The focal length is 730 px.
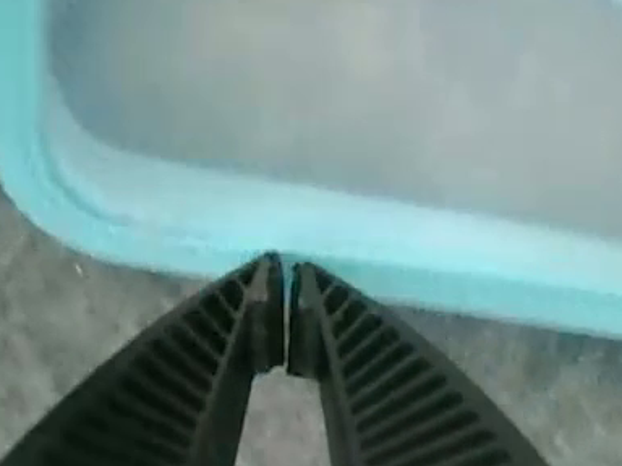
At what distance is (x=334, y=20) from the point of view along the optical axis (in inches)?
6.04

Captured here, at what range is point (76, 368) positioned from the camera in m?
0.16

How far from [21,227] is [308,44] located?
71 millimetres

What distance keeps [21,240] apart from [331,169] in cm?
6.7

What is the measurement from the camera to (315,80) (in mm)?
155

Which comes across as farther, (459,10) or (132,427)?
(459,10)

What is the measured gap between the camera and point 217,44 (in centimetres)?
15.3

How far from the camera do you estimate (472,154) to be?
161 mm

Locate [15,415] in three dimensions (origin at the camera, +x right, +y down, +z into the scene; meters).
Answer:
(-0.065, 0.040, 0.163)

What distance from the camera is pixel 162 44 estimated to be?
0.15 metres

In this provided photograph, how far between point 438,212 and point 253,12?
59 mm

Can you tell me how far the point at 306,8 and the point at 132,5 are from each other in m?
0.04

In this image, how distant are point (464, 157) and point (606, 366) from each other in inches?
2.29

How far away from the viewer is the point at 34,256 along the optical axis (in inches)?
6.12

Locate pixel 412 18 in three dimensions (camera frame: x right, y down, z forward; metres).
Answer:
(0.021, -0.046, 0.155)

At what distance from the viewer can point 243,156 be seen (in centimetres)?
15.8

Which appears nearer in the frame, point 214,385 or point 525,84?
point 214,385

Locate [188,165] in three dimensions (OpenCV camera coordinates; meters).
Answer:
(-0.026, -0.015, 0.158)

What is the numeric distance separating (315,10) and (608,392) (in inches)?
4.25

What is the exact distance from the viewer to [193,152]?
0.16m
